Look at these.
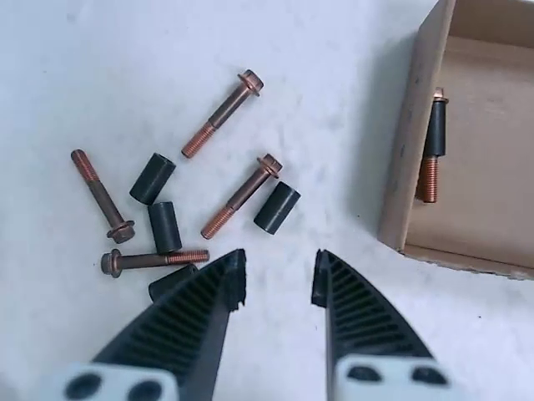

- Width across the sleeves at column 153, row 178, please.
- 17 mm.
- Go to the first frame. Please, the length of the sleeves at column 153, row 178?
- 36 mm.
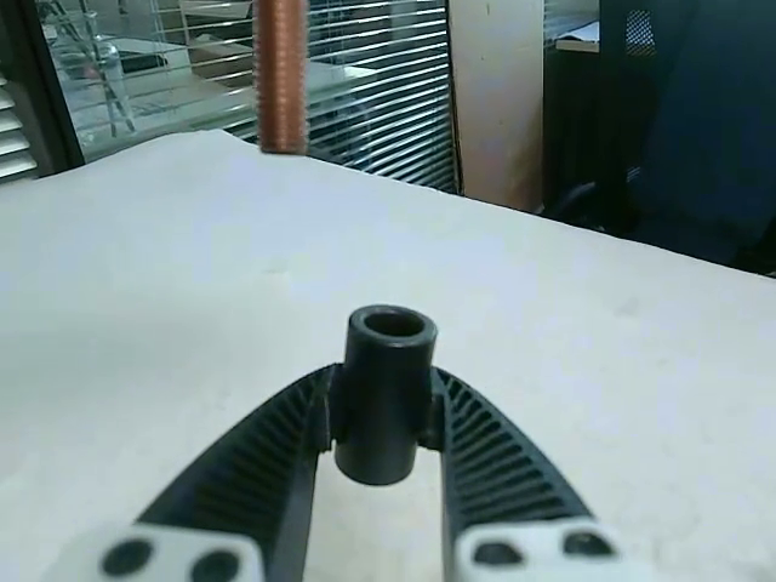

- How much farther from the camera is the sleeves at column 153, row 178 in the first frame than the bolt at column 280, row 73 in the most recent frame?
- 172 mm.
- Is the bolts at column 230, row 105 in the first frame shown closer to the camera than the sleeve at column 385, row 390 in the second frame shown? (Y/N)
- N.
